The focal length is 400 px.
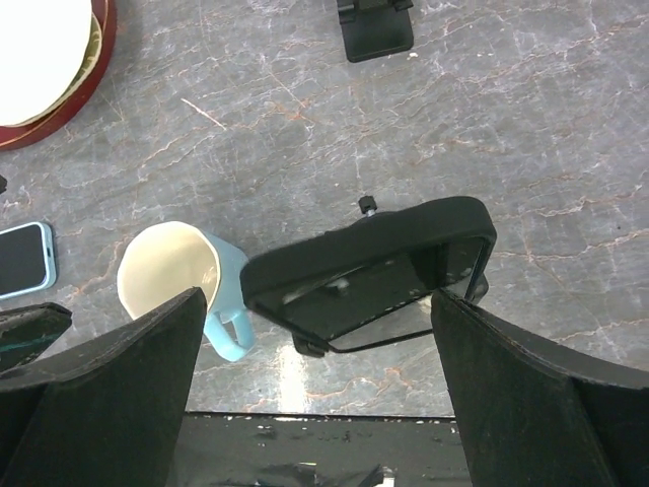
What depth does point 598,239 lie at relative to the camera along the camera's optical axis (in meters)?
0.345

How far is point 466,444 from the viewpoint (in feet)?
0.377

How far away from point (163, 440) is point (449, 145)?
1.156 ft

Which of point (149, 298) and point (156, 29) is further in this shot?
point (156, 29)

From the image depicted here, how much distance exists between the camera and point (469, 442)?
11.3 centimetres

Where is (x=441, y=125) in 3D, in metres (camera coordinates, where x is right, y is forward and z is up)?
(0.116, 0.386, 0.116)

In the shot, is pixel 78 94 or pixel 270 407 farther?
pixel 78 94

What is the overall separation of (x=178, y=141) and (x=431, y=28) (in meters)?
0.292

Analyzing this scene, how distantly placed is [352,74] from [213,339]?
11.67 inches

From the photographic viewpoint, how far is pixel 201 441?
37.6cm

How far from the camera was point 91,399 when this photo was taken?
76 millimetres

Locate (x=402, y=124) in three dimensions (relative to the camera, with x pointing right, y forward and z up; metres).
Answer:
(0.079, 0.393, 0.119)

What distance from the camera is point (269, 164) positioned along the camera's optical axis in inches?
16.20

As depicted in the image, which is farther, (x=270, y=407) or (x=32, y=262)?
(x=32, y=262)

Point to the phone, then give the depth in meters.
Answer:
(22, 260), 0.435 meters

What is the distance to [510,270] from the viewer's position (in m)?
0.354

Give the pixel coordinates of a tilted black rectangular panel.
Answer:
[370, 269]

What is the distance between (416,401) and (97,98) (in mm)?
480

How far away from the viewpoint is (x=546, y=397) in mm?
75
